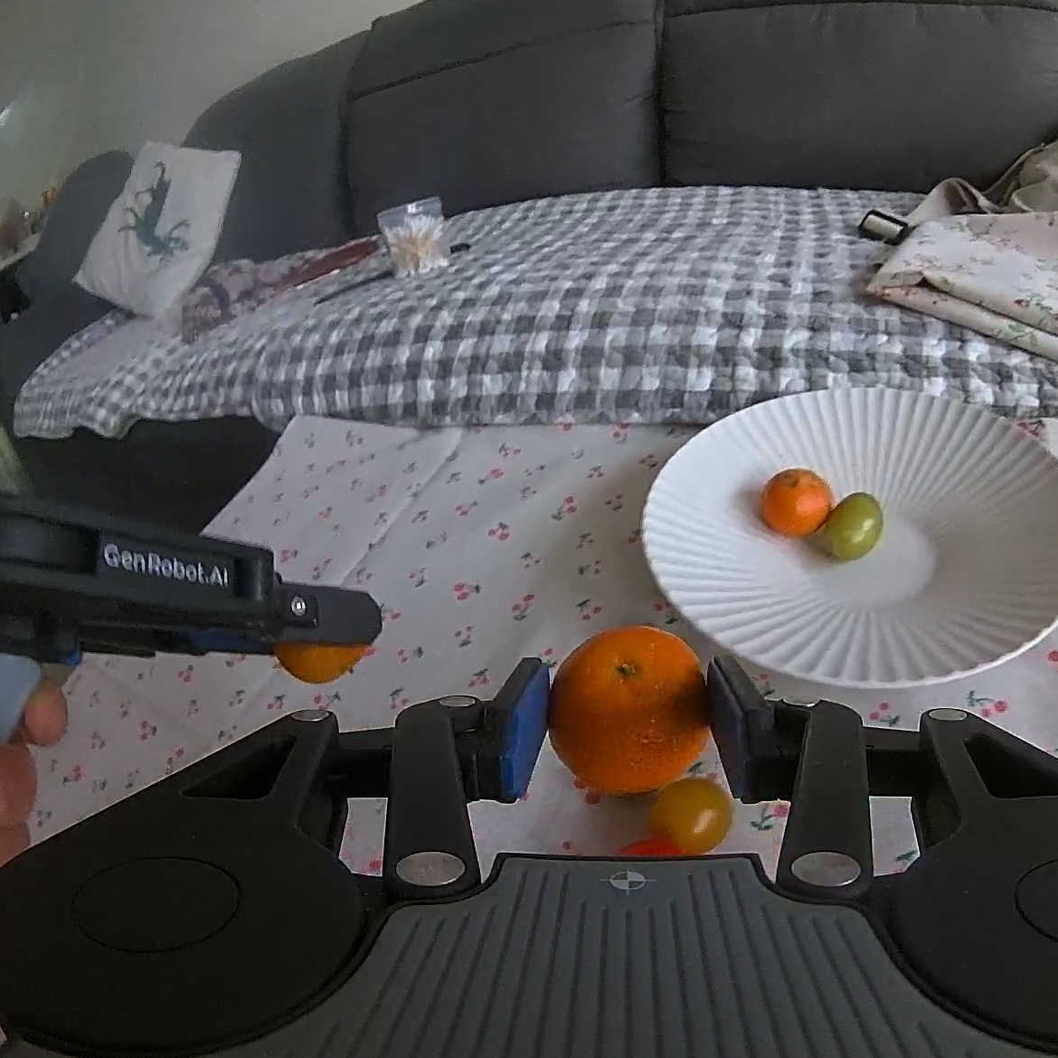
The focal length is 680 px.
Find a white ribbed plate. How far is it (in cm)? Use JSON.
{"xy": [990, 608], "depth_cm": 25.4}
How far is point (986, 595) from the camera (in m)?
0.266
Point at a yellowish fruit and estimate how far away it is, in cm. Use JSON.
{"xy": [689, 813], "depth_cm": 21.7}
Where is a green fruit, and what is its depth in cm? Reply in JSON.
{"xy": [854, 524], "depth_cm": 31.2}
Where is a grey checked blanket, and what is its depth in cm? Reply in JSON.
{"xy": [584, 318], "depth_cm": 48.7}
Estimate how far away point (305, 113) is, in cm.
101.4
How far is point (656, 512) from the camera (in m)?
0.323
